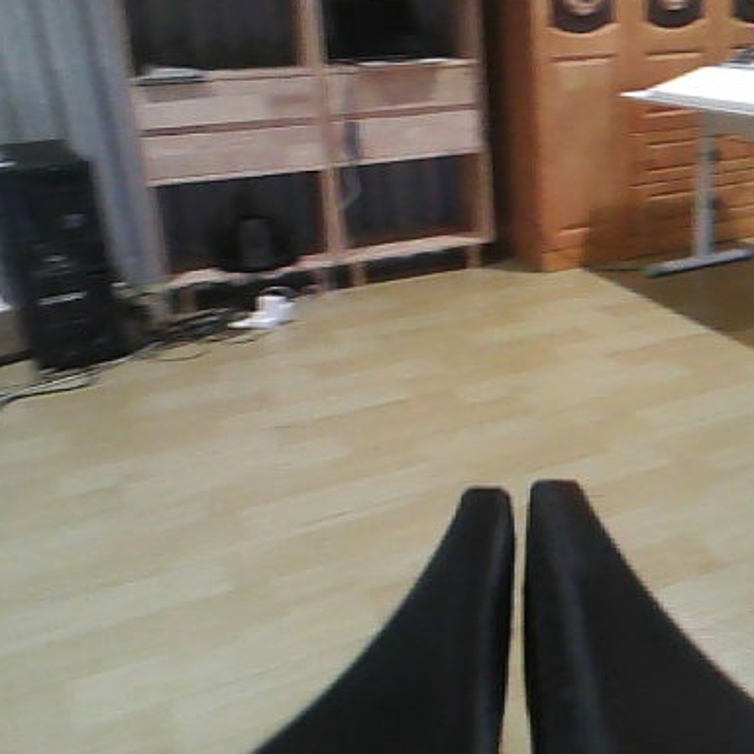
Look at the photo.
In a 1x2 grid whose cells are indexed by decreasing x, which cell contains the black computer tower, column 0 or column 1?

Column 1.

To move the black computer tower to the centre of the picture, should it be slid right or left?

Right.

